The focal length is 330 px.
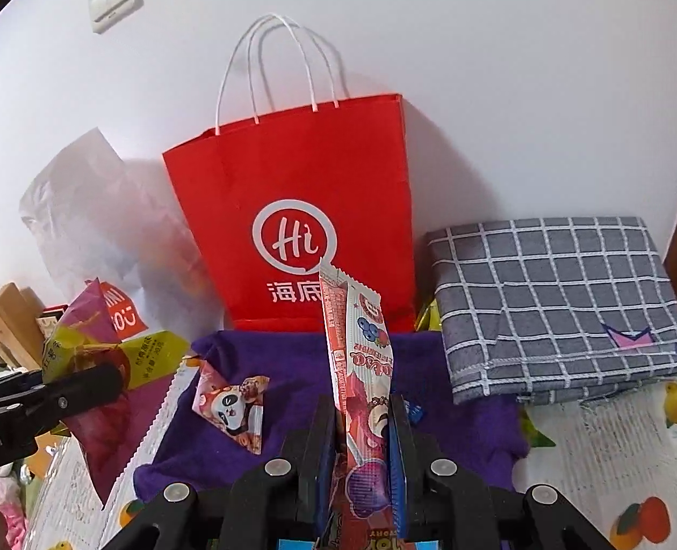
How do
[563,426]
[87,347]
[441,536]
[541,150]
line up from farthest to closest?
1. [541,150]
2. [563,426]
3. [87,347]
4. [441,536]

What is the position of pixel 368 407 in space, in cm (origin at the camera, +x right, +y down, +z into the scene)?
(1.0, 4.2, 10.0)

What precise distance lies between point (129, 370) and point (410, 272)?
0.264 meters

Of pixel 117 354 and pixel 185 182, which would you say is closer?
pixel 117 354

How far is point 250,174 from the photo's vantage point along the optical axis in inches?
11.21

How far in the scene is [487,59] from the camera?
28.2cm

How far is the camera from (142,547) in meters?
0.041

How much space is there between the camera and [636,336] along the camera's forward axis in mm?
262

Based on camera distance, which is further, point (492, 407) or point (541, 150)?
point (541, 150)

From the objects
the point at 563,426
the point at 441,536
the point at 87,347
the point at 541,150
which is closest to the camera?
the point at 441,536

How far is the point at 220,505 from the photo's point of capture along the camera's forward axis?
0.061 m

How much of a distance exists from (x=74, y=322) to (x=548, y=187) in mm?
487

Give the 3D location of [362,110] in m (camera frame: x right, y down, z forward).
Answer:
(0.017, -0.133, 0.245)

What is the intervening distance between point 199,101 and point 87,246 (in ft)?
0.698

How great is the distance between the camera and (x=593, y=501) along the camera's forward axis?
17.5 centimetres

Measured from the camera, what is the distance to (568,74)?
266mm

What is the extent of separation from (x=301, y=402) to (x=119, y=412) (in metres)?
0.220

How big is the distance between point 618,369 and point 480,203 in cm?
25.8

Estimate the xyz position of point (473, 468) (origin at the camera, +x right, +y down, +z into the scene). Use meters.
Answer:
(0.116, 0.166, 0.235)

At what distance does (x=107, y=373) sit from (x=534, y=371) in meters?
0.328

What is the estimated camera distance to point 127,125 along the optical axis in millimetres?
361

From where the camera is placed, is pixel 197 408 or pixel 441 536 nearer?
pixel 441 536

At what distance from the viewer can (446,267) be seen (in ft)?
1.220
